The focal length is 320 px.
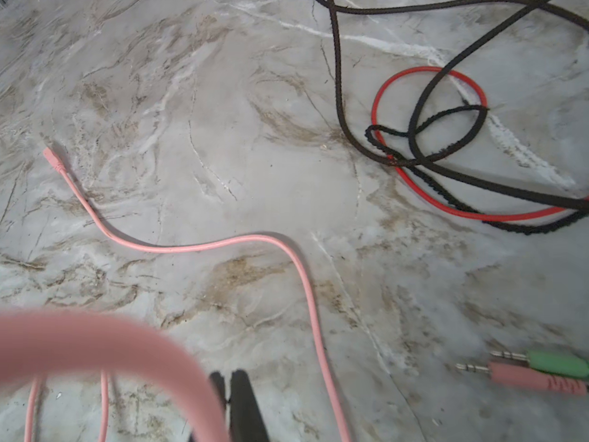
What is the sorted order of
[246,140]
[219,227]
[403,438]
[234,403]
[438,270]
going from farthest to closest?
[246,140] → [219,227] → [438,270] → [403,438] → [234,403]

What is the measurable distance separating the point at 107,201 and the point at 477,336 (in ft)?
0.912

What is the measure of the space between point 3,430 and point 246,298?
0.192 meters

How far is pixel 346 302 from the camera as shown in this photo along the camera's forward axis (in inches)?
8.13

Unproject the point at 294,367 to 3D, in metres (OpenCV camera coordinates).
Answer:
(-0.002, 0.080, 0.194)

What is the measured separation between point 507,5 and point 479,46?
0.071 metres

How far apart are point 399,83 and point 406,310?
0.542ft

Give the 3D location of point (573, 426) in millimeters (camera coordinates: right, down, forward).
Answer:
(120, 85, 177)

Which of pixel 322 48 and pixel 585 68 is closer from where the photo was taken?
pixel 585 68

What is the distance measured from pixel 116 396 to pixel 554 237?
0.904 ft

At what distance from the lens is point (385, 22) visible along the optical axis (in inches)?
11.85

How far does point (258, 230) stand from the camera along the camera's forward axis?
23.3 centimetres

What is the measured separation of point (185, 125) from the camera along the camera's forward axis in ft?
0.933

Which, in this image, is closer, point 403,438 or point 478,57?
point 403,438

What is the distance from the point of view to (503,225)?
21.5 cm

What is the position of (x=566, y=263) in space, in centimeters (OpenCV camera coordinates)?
(13.9, 2.0, 20.6)

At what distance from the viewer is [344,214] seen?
0.230 m

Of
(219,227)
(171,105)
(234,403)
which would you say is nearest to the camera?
(234,403)

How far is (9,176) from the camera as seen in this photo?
29.0 cm

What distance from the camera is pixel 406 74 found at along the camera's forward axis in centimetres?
27.3

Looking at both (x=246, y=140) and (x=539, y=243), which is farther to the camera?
(x=246, y=140)

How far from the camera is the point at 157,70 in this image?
323 millimetres

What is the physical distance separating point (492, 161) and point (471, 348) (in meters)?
0.112
